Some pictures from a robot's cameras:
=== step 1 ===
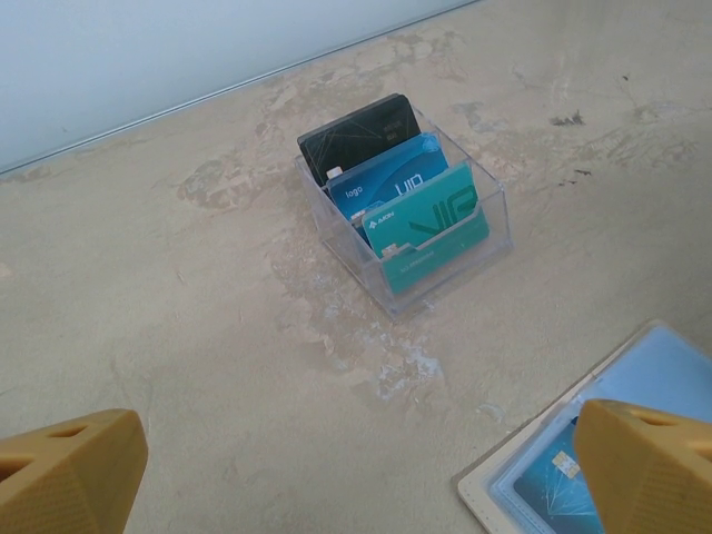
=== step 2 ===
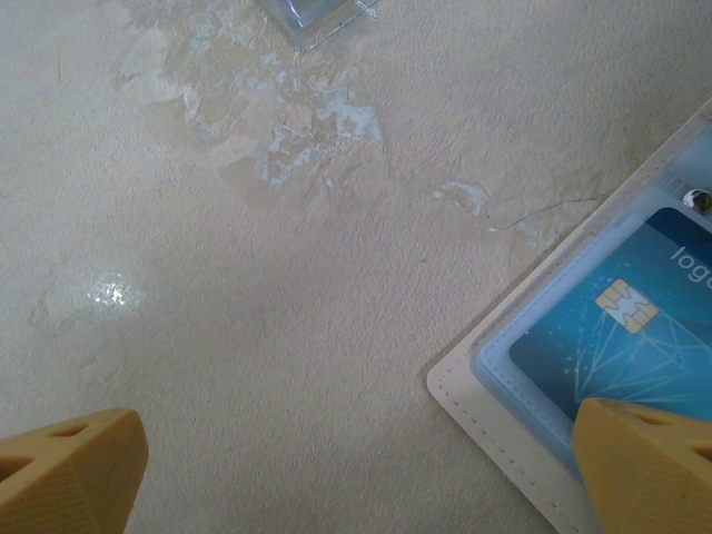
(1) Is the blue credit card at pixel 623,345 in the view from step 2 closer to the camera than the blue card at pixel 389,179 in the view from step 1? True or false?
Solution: true
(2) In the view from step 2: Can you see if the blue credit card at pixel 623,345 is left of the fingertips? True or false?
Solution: false
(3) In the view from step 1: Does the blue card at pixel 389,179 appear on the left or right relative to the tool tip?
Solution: right
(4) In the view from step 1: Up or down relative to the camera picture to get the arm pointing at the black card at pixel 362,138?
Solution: up
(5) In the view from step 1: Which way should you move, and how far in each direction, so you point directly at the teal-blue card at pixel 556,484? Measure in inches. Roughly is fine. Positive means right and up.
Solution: (4, -4)
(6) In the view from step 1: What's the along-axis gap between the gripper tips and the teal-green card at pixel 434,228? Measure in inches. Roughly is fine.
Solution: 8
